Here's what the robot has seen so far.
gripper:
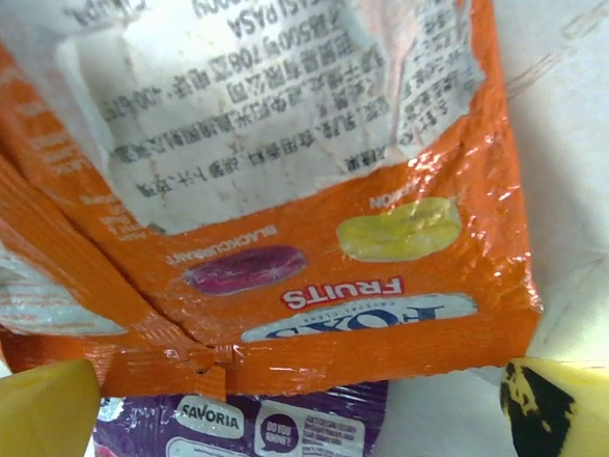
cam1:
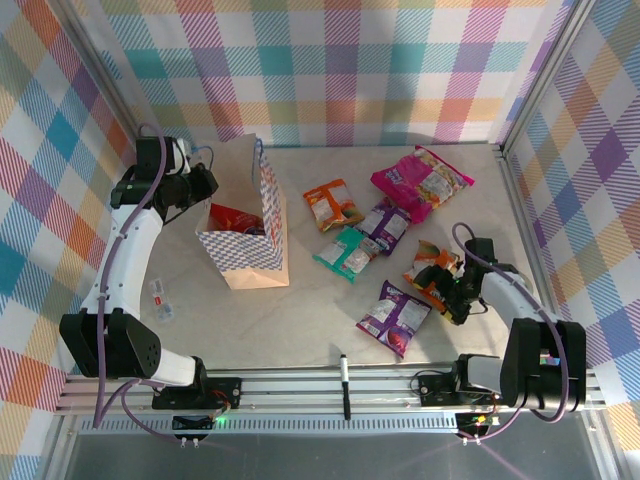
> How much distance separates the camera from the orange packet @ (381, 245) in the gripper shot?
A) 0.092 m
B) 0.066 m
B
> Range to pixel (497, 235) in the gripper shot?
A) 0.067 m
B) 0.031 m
A
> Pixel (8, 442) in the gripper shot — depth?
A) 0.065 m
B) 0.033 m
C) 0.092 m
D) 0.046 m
A
